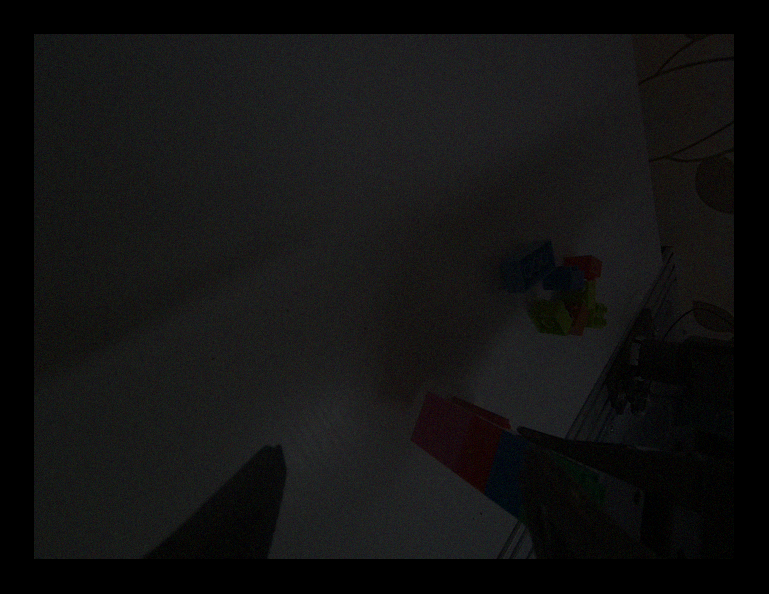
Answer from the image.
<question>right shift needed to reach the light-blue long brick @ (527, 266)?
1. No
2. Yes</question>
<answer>2</answer>
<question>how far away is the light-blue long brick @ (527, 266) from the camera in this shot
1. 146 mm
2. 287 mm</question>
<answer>2</answer>
